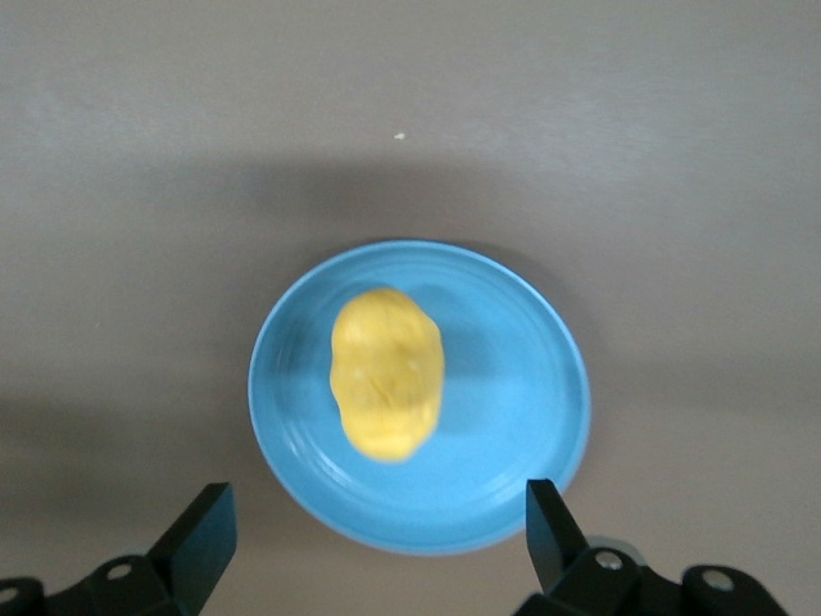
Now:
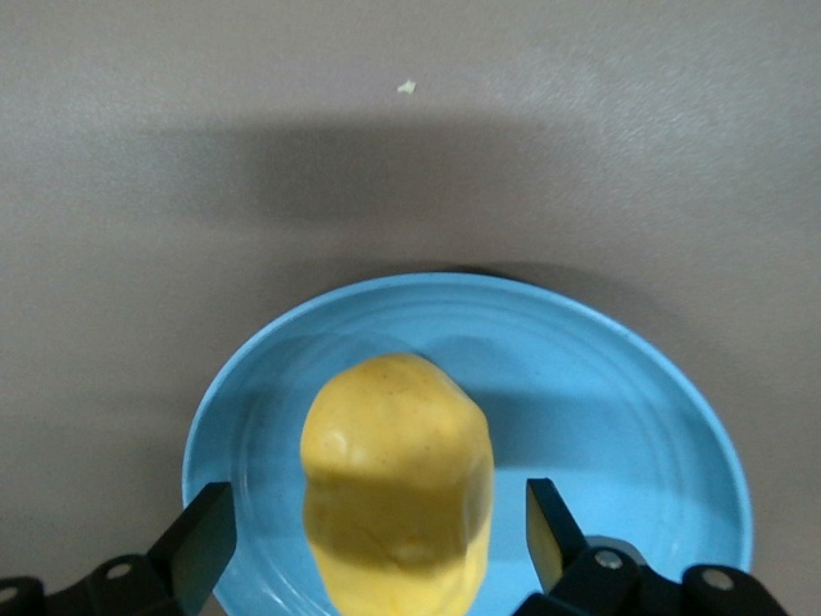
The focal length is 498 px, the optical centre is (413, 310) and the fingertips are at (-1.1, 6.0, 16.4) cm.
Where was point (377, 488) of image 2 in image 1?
[378, 356]
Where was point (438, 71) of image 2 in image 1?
[419, 128]
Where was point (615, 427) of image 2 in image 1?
[517, 346]
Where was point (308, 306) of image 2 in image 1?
[334, 260]
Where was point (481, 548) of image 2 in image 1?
[434, 404]
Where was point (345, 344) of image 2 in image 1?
[356, 287]
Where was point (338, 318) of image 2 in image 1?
[352, 269]
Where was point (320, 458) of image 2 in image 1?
[345, 341]
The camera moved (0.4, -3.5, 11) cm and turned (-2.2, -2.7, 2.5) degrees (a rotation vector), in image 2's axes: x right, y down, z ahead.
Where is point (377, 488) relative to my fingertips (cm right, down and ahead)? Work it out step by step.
In image 1: (378, 356)
Lens distortion: small
With the camera's turn undone = (378, 356) rotated by (2.2, 2.7, -2.5) degrees = (403, 338)
Shift in y = 338 - 488 = -150 px
Pixels from centre = 338 - 310 = 28 px
Depth = (focal length · move down - pixels from centre · move ahead) / shift = (498 · (-3.5) - 28 · 11) / (-150) = (-1743 - 308) / (-150) = -2051 / (-150) = 13.7 cm
Right of the camera = (x - centre x) · depth / focal length = (377 - 413) · 13.7 / 498 = -1.0 cm
Down from the camera = (y - centre y) · depth / focal length = (488 - 310) · 13.7 / 498 = 4.9 cm
Offset = (right, down, depth) - fingertips = (-1.0, 4.9, 13.7) - (-1.1, 6.0, 16.4) = (0.1, -1.1, -2.7) cm
Between the fingers? maybe
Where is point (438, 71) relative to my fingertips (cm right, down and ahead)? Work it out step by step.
In image 1: (419, 128)
Lens distortion: small
With the camera's turn undone = (419, 128) rotated by (2.2, 2.7, -2.5) degrees = (434, 105)
Shift in y = 105 - 71 = 34 px
Pixels from centre = 105 - 310 = -205 px
Depth = (focal length · move down - pixels from centre · move ahead) / shift = (498 · (-3.5) - (-205) · 11) / 34 = (-1743 - (-2255)) / 34 = 512 / 34 = 15.1 cm
Right of the camera = (x - centre x) · depth / focal length = (438 - 413) · 15.1 / 498 = 0.8 cm
Down from the camera = (y - centre y) · depth / focal length = (71 - 310) · 15.1 / 498 = -7.2 cm
Offset = (right, down, depth) - fingertips = (0.8, -7.2, 15.1) - (-1.1, 6.0, 16.4) = (1.9, -13.2, -1.3) cm
Between the fingers? no
